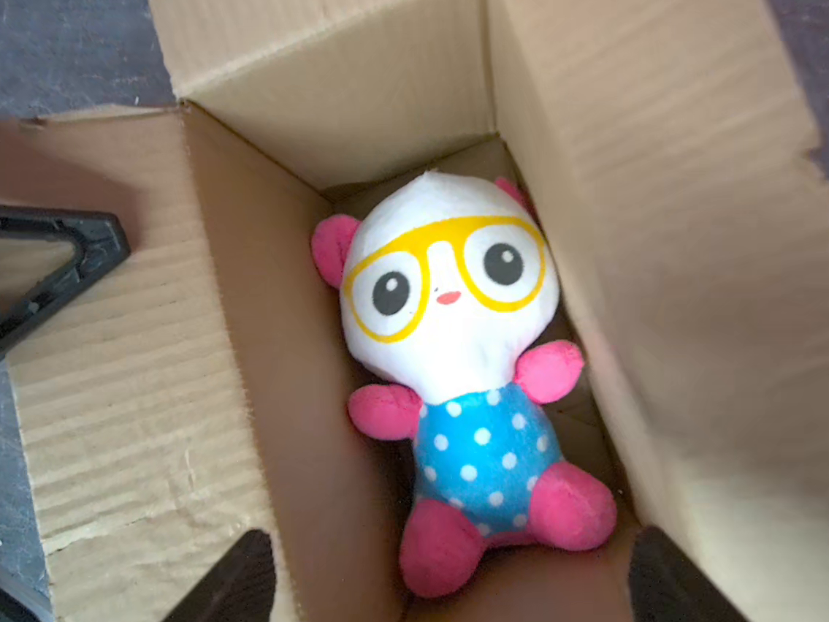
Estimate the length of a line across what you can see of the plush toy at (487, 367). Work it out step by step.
Actual size ~ 11.6 cm
Edge pixels: (348, 411), (570, 342)
Apparent size = sqrt((570 - 348)**2 + (411 - 342)**2) = 232 px
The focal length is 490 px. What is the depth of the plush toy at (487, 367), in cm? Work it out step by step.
Depth = focal length * actual size / apparent size = 490 * 11.6 / 232 = 24.5 cm
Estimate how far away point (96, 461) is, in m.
0.162
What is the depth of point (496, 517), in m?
0.234
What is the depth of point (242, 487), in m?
0.168
